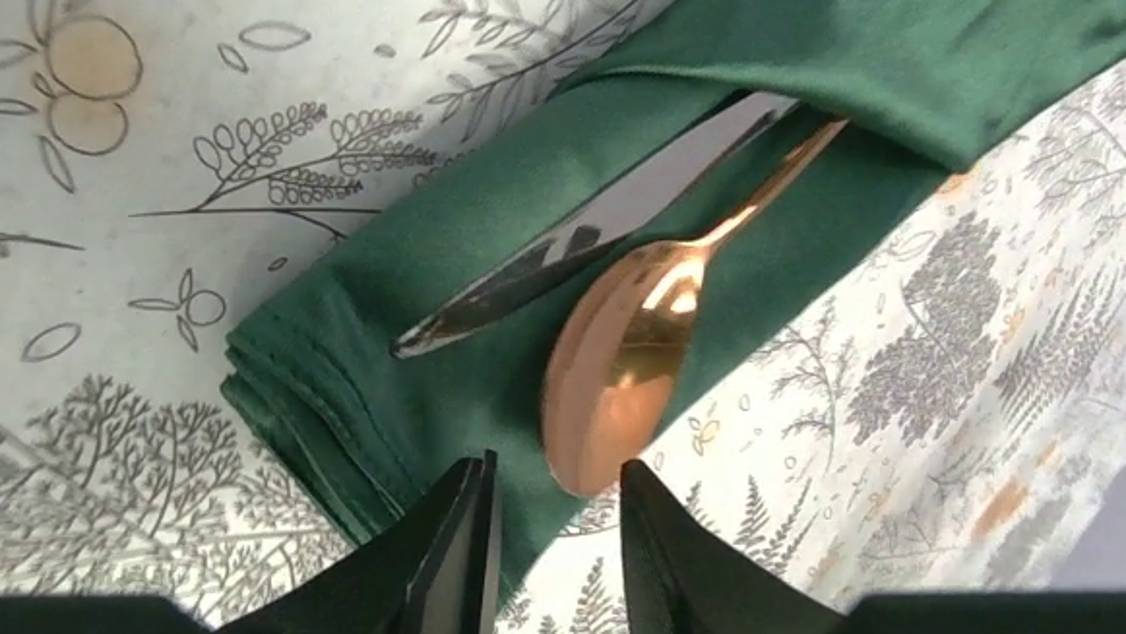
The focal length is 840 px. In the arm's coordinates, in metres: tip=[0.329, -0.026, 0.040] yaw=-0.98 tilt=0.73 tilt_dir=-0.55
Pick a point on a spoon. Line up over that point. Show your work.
Spoon: at (626, 332)
Spot straight below the gripper: (507, 428)
Error right in the picture ≈ 0.022 m
Error up in the picture ≈ 0.017 m
Picture right, in the arm's axes = (cos(yaw), sin(yaw)) = (cos(-0.98), sin(-0.98)) = (0.557, -0.830)
Picture up, in the arm's axes = (-sin(yaw), cos(yaw)) = (0.830, 0.557)
Move = error right * picture right + error up * picture up = 0.022 * (0.557, -0.830) + 0.017 * (0.830, 0.557) = (0.026, -0.009) m
Goal = tip + move = (0.329, -0.026) + (0.026, -0.009) = (0.355, -0.035) m
Length of the move = sqrt(0.026^2 + (-0.009)^2) = 0.028 m
Already lined up (within 0.02 m)? 0.028 >= 0.02, so no
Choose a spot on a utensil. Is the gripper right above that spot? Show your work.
Utensil: at (582, 237)
Spot straight below the gripper: (507, 428)
Error right in the picture ≈ 0.018 m
Error up in the picture ≈ 0.035 m
Picture right, in the arm's axes = (cos(yaw), sin(yaw)) = (cos(-0.98), sin(-0.98)) = (0.557, -0.830)
Picture up, in the arm's axes = (-sin(yaw), cos(yaw)) = (0.830, 0.557)
Move = error right * picture right + error up * picture up = 0.018 * (0.557, -0.830) + 0.035 * (0.830, 0.557) = (0.039, 0.005) m
Goal = tip + move = (0.329, -0.026) + (0.039, 0.005) = (0.368, -0.021) m
Length of the move = sqrt(0.039^2 + 0.005^2) = 0.039 m
Lined up (within 0.02 m)? 0.039 >= 0.02, so no
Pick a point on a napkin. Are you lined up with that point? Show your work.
Napkin: at (923, 4)
Spot straight below the gripper: (507, 428)
Error right in the picture ≈ 0.101 m
Error up in the picture ≈ 0.066 m
Picture right, in the arm's axes = (cos(yaw), sin(yaw)) = (cos(-0.98), sin(-0.98)) = (0.557, -0.830)
Picture up, in the arm's axes = (-sin(yaw), cos(yaw)) = (0.830, 0.557)
Move = error right * picture right + error up * picture up = 0.101 * (0.557, -0.830) + 0.066 * (0.830, 0.557) = (0.111, -0.047) m
Goal = tip + move = (0.329, -0.026) + (0.111, -0.047) = (0.440, -0.073) m
Length of the move = sqrt(0.111^2 + (-0.047)^2) = 0.121 m
Lined up (within 0.02 m)? 0.121 >= 0.02, so no
